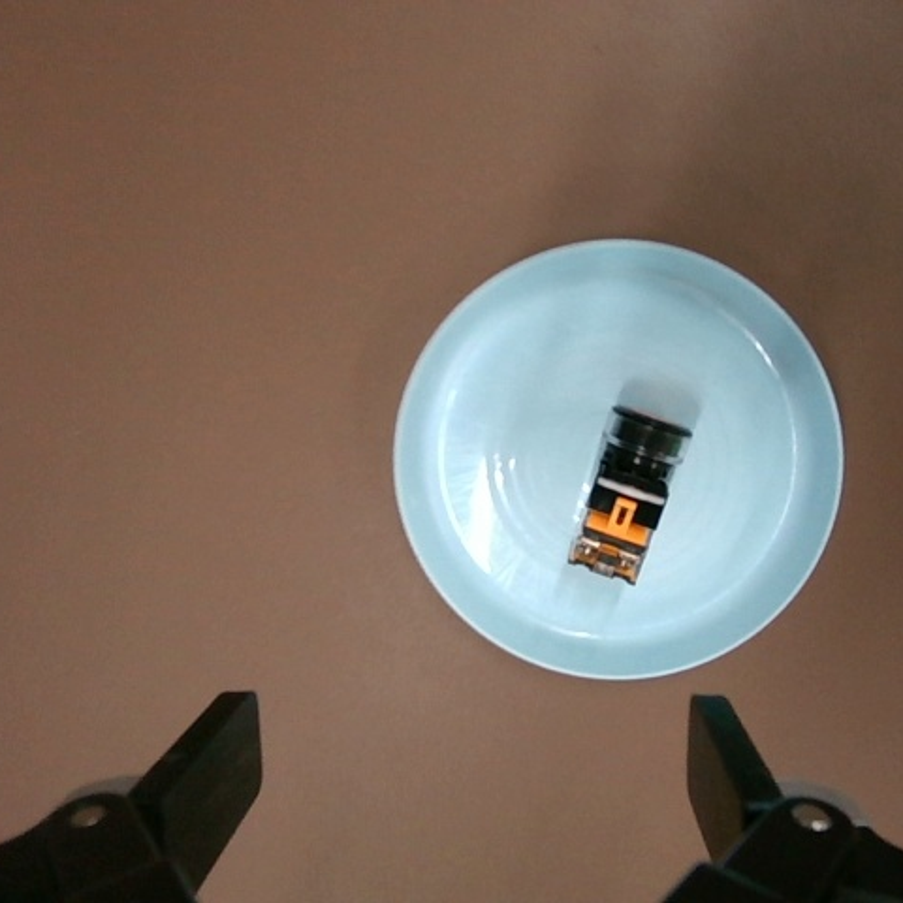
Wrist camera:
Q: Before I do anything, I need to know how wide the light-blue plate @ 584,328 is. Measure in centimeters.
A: 18.5 cm
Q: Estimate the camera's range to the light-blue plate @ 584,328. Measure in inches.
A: 12.1 in
